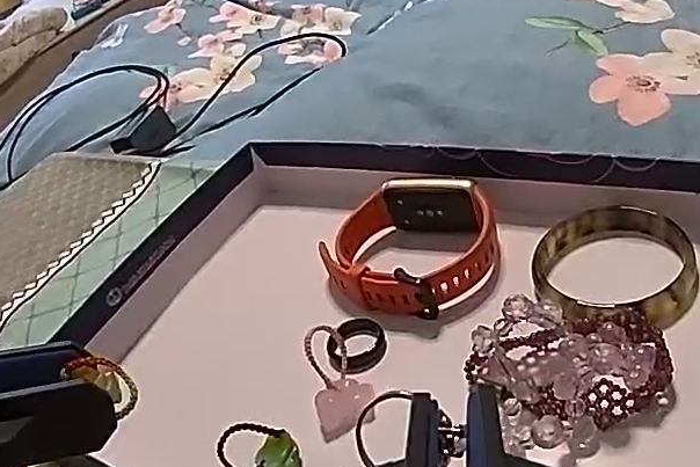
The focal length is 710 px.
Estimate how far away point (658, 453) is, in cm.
20.3
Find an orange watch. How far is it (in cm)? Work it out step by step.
Location: (444, 208)
Endpoints: (347, 299), (483, 195)
Size in pixels = sqrt((483 - 347)^2 + (299 - 195)^2) = 171 px
Physical size ≈ 7.0 cm
Distance from the camera = focal length * physical size / size in pixels = 710 * 7.0 / 171 = 29.1 cm
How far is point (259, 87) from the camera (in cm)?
80.2
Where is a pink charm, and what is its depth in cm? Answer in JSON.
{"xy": [341, 401], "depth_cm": 23.9}
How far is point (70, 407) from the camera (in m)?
0.146
